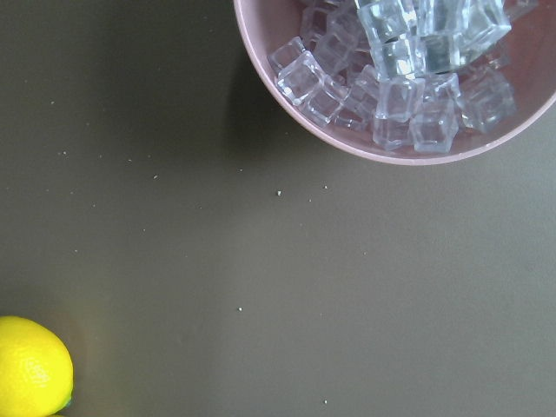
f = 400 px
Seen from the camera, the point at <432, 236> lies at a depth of 12.7 inches.
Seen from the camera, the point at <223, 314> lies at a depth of 13.0 inches.
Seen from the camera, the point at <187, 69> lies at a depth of 12.3 inches.
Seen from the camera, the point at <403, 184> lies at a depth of 12.6 inches.
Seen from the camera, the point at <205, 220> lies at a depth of 12.7 inches.
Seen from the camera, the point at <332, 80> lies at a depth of 10.1 inches.
